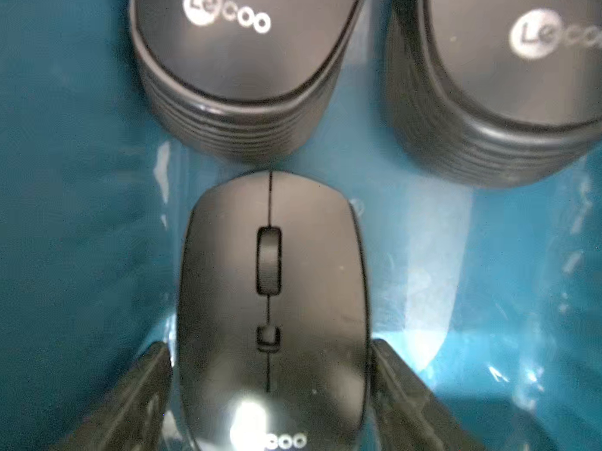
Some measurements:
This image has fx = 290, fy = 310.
What planar move lines the claw up with the matte black oval mouse at pixel (270, 305), no forward motion?
[A] 0.00 metres to the right, then 0.03 metres up
[B] 0.00 metres to the right, then 0.03 metres down
A
